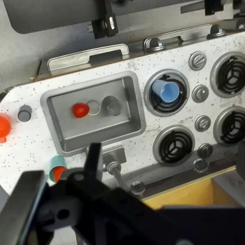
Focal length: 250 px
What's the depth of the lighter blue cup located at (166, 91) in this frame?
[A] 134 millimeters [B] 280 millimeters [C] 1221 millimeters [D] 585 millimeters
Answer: [D] 585 millimeters
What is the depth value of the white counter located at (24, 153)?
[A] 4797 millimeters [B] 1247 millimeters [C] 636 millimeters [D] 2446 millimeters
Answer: [C] 636 millimeters
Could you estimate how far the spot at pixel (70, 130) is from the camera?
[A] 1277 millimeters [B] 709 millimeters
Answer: [B] 709 millimeters
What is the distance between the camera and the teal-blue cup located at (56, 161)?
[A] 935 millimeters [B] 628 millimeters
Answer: [B] 628 millimeters
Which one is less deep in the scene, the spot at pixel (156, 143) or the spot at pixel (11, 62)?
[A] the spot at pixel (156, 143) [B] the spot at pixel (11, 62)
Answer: [A] the spot at pixel (156, 143)
